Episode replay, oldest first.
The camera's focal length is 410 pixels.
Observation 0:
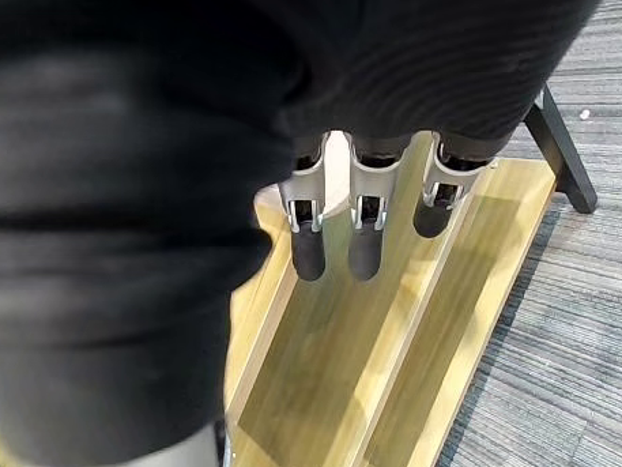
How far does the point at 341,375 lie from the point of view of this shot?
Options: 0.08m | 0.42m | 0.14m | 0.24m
0.42m
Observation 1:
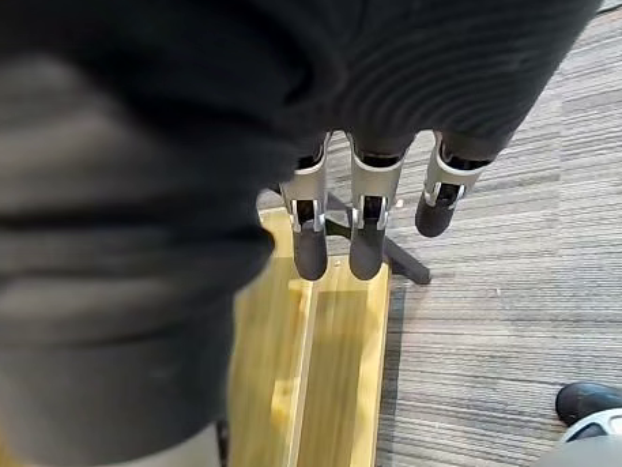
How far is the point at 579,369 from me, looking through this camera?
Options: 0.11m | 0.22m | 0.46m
0.46m
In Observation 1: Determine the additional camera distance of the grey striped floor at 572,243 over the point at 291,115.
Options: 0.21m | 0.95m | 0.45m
0.45m
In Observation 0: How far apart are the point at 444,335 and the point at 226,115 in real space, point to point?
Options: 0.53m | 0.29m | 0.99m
0.53m
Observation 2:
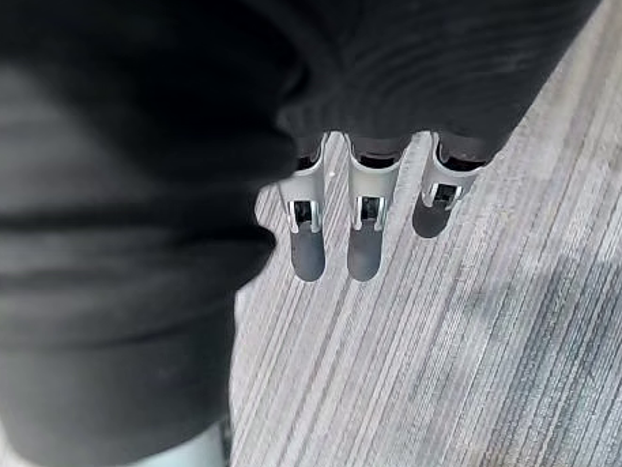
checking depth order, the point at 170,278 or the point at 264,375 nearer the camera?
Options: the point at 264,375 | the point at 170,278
the point at 170,278
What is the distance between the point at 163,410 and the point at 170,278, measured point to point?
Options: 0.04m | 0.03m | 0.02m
0.02m
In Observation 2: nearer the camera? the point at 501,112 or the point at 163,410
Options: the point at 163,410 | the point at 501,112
the point at 163,410
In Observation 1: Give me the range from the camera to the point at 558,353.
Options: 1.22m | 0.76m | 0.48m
0.48m
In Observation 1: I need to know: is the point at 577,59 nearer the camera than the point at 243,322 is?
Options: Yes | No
No
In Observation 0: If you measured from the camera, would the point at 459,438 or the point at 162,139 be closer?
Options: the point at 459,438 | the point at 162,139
the point at 162,139
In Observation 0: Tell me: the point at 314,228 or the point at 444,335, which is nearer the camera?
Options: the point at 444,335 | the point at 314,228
the point at 314,228
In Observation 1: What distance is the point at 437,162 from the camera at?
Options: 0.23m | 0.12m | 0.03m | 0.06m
0.12m
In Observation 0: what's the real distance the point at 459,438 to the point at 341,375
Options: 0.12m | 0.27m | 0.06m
0.27m
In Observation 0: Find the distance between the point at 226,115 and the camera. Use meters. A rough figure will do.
0.05m.
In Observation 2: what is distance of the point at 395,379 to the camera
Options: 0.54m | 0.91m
0.54m
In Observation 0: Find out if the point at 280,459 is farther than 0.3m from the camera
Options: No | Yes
Yes
